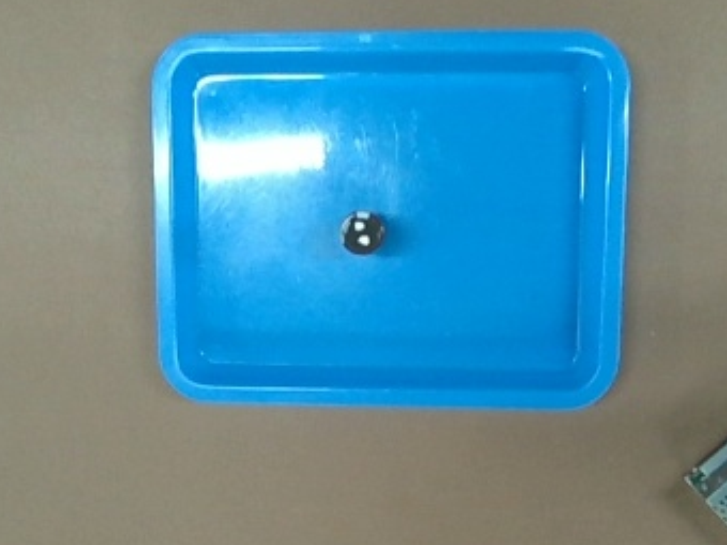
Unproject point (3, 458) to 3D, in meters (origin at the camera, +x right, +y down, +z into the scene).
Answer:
(-0.287, 0.149, 0.654)

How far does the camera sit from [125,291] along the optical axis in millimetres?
638

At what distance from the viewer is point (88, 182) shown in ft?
2.08

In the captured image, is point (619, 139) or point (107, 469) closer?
point (619, 139)

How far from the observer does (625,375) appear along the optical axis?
61.7cm

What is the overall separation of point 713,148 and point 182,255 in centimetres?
39.4

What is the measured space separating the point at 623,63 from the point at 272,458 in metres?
0.39

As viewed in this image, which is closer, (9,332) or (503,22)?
(503,22)

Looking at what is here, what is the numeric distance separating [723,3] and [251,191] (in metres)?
0.36

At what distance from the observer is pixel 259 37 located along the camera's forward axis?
59.0 cm

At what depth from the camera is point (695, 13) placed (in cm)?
59.5

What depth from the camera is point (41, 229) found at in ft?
2.10

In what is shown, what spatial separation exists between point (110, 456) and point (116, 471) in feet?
0.04

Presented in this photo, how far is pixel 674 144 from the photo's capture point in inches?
23.73

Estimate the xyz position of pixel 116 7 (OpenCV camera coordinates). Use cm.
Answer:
(-18.2, -19.5, 62.3)

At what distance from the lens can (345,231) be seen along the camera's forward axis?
0.58 meters

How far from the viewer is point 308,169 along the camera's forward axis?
2.035 feet

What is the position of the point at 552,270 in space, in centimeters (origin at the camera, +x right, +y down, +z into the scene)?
(14.0, -0.1, 61.4)

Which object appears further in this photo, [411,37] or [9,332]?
[9,332]

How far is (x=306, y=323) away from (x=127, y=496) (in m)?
0.20

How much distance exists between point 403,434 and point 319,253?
15.3cm
